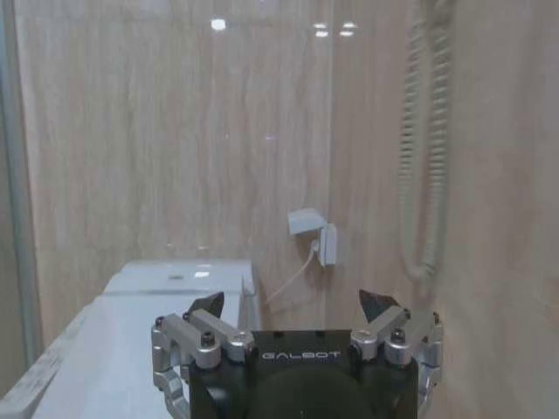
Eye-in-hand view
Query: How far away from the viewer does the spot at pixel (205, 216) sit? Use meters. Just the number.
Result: 1.006
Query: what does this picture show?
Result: a robot gripper is in front of a white appliance-like object by a shiny beige wall, with a coiled cord hanging on the right.
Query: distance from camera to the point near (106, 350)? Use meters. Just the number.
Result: 0.605
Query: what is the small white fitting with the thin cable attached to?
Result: it's on the beige wall.
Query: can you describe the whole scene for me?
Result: the view looks past a black and silver gripper toward a glossy beige wall with light reflections on it. a smooth white object with a raised back part sits at the lower left, and a small white fitting with a thin cable is on the wall. a pale coiled cord hangs down on the right.
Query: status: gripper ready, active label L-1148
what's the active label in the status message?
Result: the active label is L-1148.
